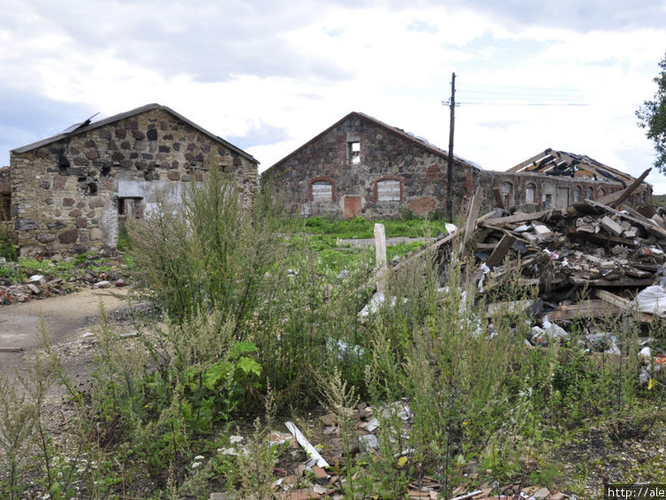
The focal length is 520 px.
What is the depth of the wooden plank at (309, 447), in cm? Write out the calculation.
Edges: (286, 421), (326, 468)
Actual size ≈ 40.3 cm
Size in the image = √((326 - 286)² + (468 - 421)²) = 62 px
Depth = focal length · actual size / size in the image = 520 · 40.3 / 62 = 338.0 cm
